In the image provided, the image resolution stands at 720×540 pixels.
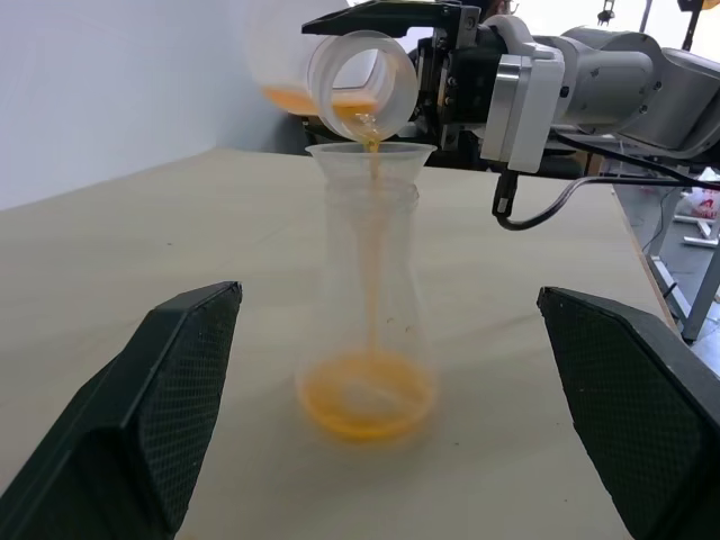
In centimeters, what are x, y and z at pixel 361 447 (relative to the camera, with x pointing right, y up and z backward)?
(0.1, -9.5, -23.8)

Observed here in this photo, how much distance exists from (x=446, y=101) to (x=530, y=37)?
0.051 meters

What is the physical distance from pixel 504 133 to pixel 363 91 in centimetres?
7.9

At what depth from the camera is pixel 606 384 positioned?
7.5 centimetres

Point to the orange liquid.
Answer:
[366, 396]

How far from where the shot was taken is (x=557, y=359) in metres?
0.095

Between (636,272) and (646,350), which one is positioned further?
(636,272)

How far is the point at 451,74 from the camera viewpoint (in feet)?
0.712

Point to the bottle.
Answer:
[368,326]

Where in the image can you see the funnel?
(371, 159)

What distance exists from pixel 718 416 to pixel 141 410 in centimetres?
7.6

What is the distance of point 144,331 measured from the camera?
71 mm

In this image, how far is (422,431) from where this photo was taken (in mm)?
249

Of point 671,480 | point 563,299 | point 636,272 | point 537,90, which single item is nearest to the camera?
point 671,480

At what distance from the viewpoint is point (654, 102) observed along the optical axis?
26.2cm

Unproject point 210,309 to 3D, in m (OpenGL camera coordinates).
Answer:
(-0.028, -0.007, -0.083)

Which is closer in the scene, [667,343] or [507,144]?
[667,343]

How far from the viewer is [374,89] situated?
234 millimetres

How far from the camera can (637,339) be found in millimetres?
69

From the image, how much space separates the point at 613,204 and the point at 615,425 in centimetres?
66.1
